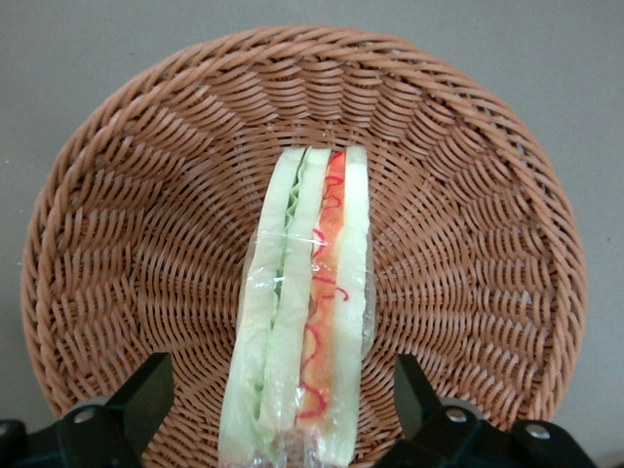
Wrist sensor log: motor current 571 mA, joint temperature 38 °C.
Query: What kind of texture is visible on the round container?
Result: It has a woven texture of interlaced strands.
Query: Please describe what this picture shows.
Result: The picture shows a sandwich in clear wrapping lying in a round, reddish-brown wicker basket on a grey surface, with two black gripper fingers at the lower edge.
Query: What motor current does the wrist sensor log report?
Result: 571 mA
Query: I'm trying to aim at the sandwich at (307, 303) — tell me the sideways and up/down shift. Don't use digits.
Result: Right by zero inches; up by one inch
